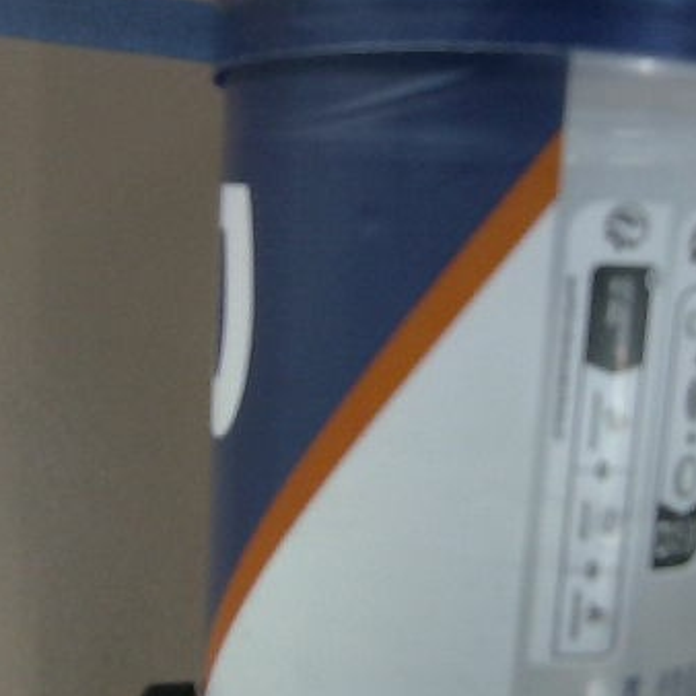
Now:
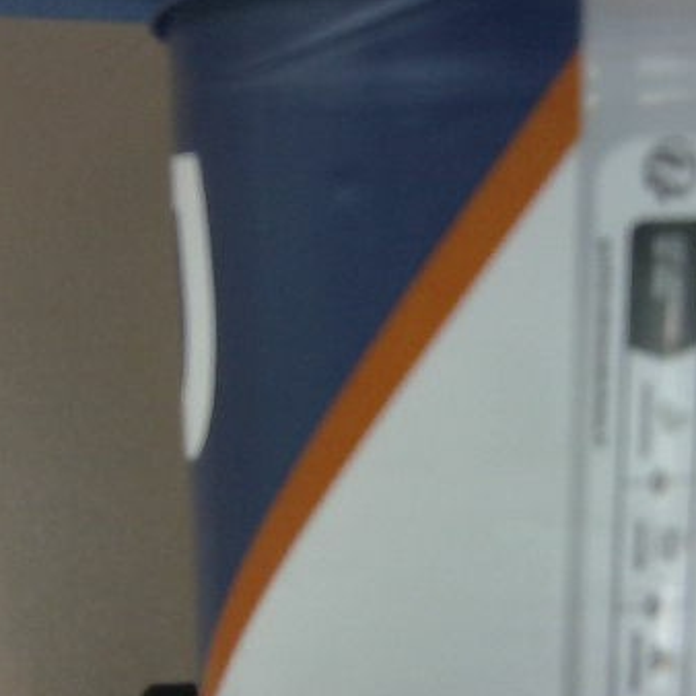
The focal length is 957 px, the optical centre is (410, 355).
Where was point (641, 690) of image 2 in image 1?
[579, 639]
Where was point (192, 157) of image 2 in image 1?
[243, 187]
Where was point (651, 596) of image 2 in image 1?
[591, 562]
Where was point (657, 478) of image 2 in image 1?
[602, 468]
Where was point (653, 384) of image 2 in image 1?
[603, 392]
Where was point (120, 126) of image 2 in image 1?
[159, 148]
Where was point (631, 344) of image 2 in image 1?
[587, 360]
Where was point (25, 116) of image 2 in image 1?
[75, 133]
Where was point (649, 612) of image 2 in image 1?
[589, 575]
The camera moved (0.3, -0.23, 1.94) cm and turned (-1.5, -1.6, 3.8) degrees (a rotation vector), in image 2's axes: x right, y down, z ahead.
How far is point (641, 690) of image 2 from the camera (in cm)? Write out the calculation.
Same point in image 1: (579, 639)
Lens distortion: small
Corrected for the turn = (579, 639) rotated by (1.5, 1.6, -3.8) degrees = (623, 601)
Shift in y = 601 - 690 = -89 px
Pixels from centre = 601 - 355 = 246 px
Depth = (focal length × move down - pixels from centre × move ahead) / shift = (957 × (-0.23) - 246 × 1.94) / (-89) = (-220.11 - 477.24) / (-89) = -697.35 / (-89) = 7.8 cm
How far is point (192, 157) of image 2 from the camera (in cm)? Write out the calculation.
Same point in image 1: (243, 187)
Lens distortion: small
Corrected for the turn = (243, 187) rotated by (1.5, 1.6, -3.8) degrees = (258, 172)
Shift in x = 258 - 192 = 66 px
Pixels from centre = 258 - 410 = -152 px
Depth = (focal length × move right - pixels from centre × move ahead) / shift = (957 × 0.3 - (-152) × 1.94) / 66 = (287.1 - (-294.88)) / 66 = 581.98 / 66 = 8.8 cm
